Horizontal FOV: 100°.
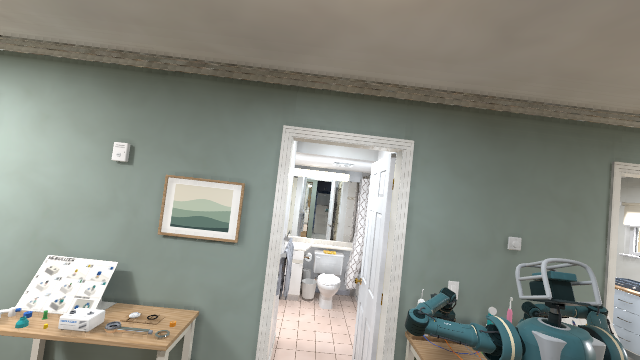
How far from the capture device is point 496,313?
1766 mm

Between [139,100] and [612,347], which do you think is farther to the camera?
[139,100]

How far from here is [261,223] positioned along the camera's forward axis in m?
1.74

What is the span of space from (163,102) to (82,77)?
0.54m

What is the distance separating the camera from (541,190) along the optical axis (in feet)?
5.95

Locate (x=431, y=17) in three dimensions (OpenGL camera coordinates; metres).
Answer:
(0.453, 0.660, -1.099)

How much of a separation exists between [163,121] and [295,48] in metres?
0.99

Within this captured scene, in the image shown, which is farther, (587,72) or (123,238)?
(123,238)

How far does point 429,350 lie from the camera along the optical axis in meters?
1.54

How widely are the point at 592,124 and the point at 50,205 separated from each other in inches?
141.86

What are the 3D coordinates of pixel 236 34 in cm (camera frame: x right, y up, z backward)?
(-42.8, 74.5, -138.4)

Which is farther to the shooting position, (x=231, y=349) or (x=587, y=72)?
(x=231, y=349)

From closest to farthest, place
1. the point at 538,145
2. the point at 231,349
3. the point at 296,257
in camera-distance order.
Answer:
1. the point at 231,349
2. the point at 538,145
3. the point at 296,257

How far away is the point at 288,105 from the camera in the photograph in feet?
5.85

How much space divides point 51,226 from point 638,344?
6.19m

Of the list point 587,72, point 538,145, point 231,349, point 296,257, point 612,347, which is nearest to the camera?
point 612,347

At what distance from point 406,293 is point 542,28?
1538mm

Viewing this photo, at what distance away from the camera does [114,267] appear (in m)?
1.64

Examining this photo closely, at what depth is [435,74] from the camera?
157.1cm

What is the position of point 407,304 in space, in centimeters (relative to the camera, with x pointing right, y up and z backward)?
(56.6, -80.6, -175.0)

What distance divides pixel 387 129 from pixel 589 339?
4.400ft

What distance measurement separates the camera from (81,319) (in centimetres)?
134.7

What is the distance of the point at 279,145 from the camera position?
5.805 ft
